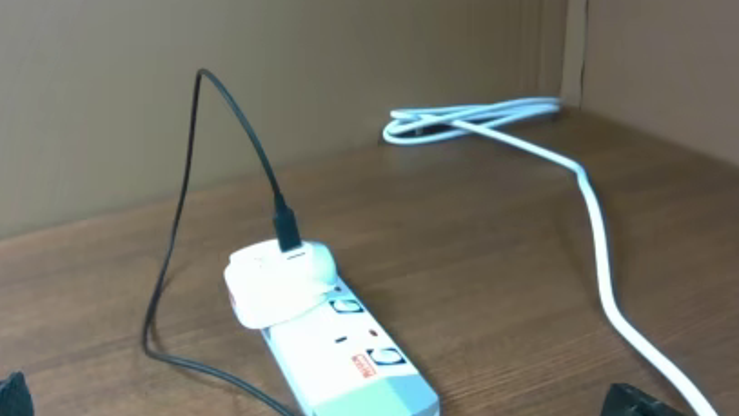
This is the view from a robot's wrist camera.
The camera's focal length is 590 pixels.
Roughly how far is pixel (182, 195) from pixel (507, 108) in the actual scene? Roughly is fine.
0.37 m
Distance between pixel (267, 336) and pixel (131, 360) please
Roughly is fine.
0.10 m
Please report the distance between the lens and pixel (131, 360). Roughly is fine.
0.38 m
How far is pixel (727, 355) from where the picture was taken? Roughly is fine.
0.35 m
Quick one: pixel (507, 108) or pixel (182, 195), which is farther out from the camera?
pixel (507, 108)
Guess how far pixel (558, 356) is from the lens. Roughly is fine.
0.36 m
Between pixel (558, 356) and pixel (727, 355), what's the distance? Roughly is fine.
0.09 m
